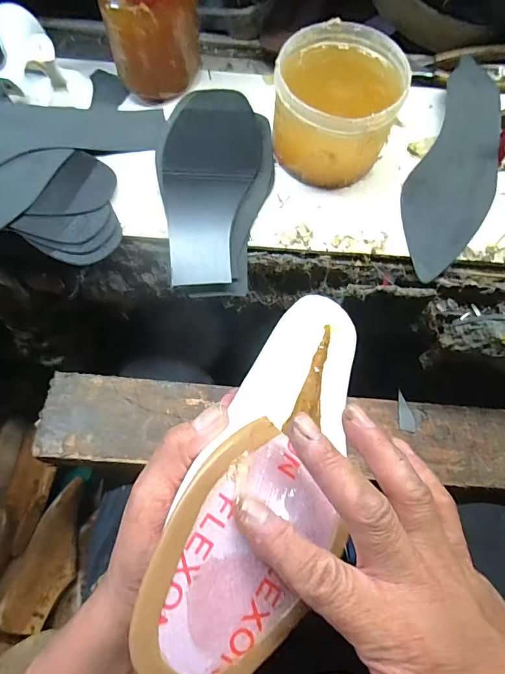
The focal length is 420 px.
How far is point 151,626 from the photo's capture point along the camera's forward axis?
0.191 meters

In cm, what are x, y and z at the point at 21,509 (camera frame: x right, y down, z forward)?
(-35.8, 26.7, 64.6)

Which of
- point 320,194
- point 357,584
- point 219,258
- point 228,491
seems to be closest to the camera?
point 357,584

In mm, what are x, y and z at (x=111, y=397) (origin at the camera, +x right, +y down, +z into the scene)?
(-146, 62, 432)

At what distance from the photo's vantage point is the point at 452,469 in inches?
16.97

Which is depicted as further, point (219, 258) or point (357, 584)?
point (219, 258)

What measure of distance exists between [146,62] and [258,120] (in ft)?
0.356

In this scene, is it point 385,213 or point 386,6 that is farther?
point 386,6

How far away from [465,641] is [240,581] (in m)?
0.100

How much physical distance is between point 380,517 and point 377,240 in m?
0.244

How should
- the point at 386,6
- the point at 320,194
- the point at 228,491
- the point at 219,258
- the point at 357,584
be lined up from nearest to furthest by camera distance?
the point at 357,584, the point at 228,491, the point at 219,258, the point at 320,194, the point at 386,6

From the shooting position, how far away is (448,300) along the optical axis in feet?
1.259

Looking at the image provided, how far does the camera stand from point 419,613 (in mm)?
177

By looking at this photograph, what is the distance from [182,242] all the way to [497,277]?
0.276m

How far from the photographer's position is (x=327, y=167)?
34.6 cm

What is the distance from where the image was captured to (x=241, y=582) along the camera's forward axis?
0.206 meters

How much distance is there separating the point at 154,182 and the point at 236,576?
312 mm

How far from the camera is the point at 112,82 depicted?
0.411 m

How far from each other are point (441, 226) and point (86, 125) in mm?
335

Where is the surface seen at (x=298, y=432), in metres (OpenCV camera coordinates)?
(0.023, 0.048, 0.208)

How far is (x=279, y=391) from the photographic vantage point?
11.10 inches

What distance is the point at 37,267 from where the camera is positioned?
0.386 metres

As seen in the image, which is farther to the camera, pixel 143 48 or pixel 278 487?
pixel 143 48
